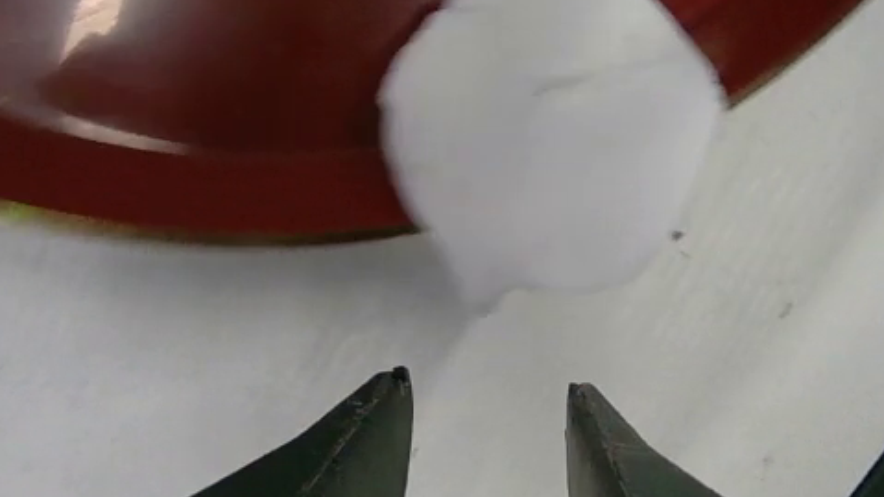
How far are the tips of the gripper jaws from the dough at pixel (552, 93)? Give it in centimetres.

Distance is 5.6 cm.

